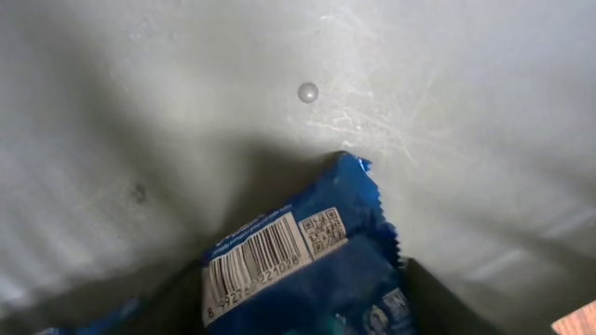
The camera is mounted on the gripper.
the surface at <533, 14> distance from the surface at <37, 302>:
21 cm
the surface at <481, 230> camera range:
12 cm
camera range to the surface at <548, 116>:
11 cm
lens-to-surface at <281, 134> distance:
11 cm
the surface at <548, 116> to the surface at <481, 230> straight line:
5 cm
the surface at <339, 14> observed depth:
10 cm
